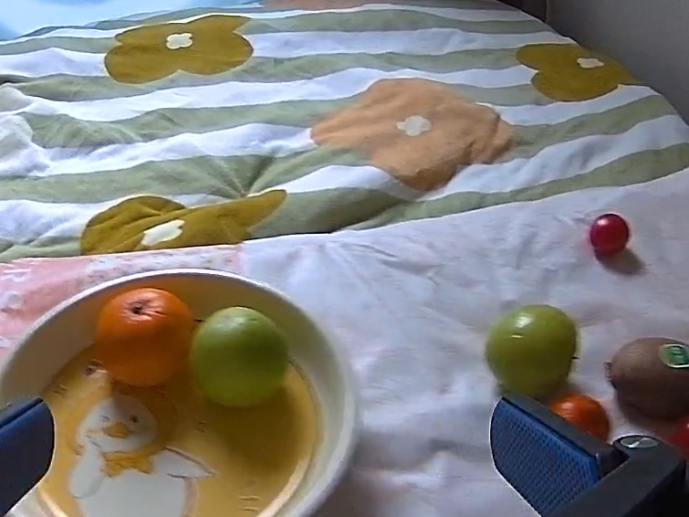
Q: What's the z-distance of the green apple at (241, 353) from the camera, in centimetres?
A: 34.7 cm
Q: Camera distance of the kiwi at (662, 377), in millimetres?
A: 333 mm
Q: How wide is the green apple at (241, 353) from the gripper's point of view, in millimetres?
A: 52 mm
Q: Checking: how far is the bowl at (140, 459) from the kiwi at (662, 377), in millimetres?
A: 292 mm
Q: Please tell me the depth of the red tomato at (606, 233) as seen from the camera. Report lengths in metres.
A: 0.453 m
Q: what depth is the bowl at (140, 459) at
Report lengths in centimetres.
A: 34.2 cm
